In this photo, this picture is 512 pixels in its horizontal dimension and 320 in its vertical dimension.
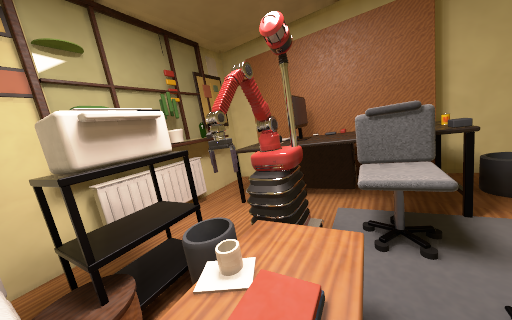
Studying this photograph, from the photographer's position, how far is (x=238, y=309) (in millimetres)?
540

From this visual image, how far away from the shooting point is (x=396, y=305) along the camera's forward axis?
3.188 ft

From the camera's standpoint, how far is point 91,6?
200.7 cm

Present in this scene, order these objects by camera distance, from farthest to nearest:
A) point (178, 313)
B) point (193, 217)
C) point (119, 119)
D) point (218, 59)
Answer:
point (218, 59), point (193, 217), point (119, 119), point (178, 313)

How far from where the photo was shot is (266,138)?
53.81 inches

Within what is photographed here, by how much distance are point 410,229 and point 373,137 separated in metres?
0.744

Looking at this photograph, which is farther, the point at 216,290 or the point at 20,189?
the point at 20,189

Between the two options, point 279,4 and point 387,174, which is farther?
point 279,4

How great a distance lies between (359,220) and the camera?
178.0 cm

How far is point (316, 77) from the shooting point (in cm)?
285.9

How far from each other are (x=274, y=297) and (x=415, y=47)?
10.003ft

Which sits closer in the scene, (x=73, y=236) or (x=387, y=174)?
(x=387, y=174)

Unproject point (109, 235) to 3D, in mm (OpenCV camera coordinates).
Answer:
(-896, 462, 1166)

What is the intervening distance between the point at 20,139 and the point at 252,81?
200.1cm

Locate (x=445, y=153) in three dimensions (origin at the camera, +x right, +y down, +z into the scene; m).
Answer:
(2.527, -0.087, 2.543)

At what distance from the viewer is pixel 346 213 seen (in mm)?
1942

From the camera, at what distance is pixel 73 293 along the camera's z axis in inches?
40.81

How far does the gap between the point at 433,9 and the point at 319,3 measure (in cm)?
134.9

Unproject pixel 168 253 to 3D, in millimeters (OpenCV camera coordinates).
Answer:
(-693, 740, 1510)

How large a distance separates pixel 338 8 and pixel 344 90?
1205 mm

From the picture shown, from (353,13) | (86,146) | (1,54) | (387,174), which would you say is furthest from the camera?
(353,13)

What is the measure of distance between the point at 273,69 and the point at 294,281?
3168 mm

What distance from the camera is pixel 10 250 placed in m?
1.512
